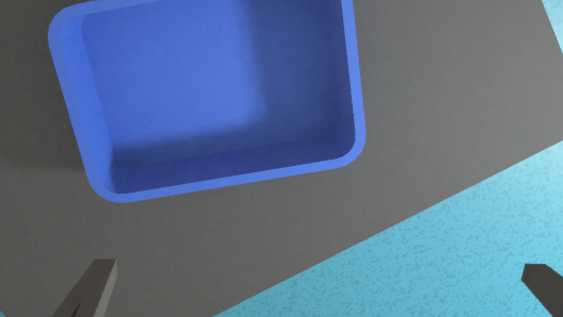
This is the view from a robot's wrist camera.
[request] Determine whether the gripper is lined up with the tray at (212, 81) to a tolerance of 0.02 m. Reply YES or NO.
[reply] NO
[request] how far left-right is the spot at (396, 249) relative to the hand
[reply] 114 mm to the right
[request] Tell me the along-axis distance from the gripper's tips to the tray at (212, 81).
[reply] approximately 233 mm
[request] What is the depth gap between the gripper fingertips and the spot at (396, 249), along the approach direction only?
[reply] approximately 235 mm
